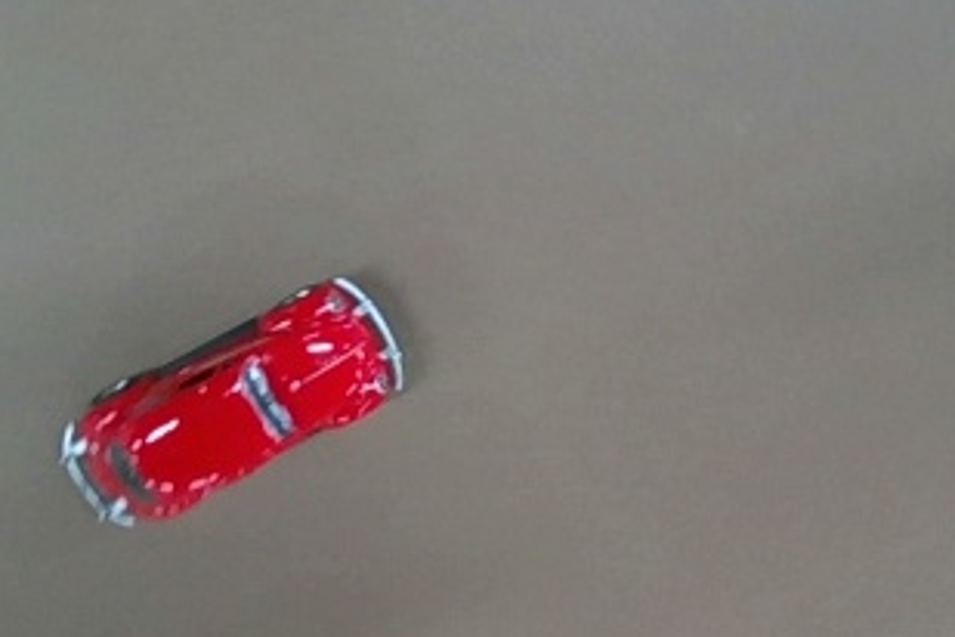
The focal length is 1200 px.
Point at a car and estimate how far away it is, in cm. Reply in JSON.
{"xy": [174, 434], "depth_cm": 38.6}
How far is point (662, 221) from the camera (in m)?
0.413
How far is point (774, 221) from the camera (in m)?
0.417
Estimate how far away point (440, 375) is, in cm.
42.2
